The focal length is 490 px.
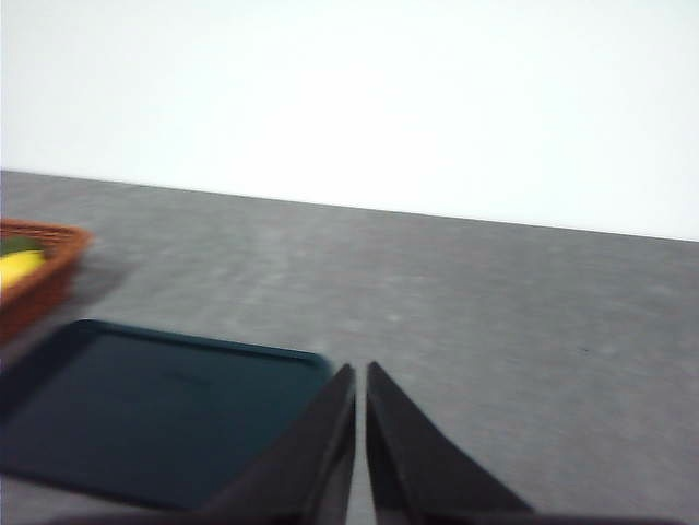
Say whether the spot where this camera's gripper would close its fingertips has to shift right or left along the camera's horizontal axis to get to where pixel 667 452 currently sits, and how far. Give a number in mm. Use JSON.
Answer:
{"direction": "right", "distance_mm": 234}

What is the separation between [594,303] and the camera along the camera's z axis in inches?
21.64

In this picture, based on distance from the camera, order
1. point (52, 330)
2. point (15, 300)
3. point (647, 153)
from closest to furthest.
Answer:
point (15, 300) → point (52, 330) → point (647, 153)

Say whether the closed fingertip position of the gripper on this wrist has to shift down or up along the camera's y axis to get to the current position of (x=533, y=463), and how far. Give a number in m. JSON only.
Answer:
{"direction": "down", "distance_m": 0.118}

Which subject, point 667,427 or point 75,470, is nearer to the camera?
point 75,470

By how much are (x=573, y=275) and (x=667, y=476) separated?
0.288 meters

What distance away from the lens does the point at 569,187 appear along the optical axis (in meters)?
0.690

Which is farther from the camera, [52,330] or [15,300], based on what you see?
[52,330]

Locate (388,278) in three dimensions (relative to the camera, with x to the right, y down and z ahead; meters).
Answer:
(0.036, 0.021, 0.583)

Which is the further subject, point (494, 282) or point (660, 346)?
point (494, 282)

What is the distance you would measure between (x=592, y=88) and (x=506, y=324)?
34.0 centimetres

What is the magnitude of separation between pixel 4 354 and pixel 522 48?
0.656 metres

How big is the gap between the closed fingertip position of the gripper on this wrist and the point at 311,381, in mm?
311

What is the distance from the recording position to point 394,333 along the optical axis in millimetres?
492

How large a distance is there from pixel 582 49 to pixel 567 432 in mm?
467

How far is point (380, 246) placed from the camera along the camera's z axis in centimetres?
65.3

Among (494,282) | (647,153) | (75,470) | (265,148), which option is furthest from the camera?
(265,148)

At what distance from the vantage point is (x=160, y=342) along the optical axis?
0.463 m

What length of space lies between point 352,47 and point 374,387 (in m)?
0.635

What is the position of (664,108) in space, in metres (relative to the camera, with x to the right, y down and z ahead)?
(0.386, -0.192, 0.623)

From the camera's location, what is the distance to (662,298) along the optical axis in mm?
565

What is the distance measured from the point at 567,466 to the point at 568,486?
17mm

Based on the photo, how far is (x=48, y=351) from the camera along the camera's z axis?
446 mm

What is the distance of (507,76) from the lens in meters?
0.640

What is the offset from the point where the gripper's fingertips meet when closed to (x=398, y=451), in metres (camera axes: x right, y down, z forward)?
(0.006, 0.002, -0.042)

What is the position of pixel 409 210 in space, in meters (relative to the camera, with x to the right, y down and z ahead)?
(0.078, -0.077, 0.749)

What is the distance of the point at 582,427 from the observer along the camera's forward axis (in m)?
0.394
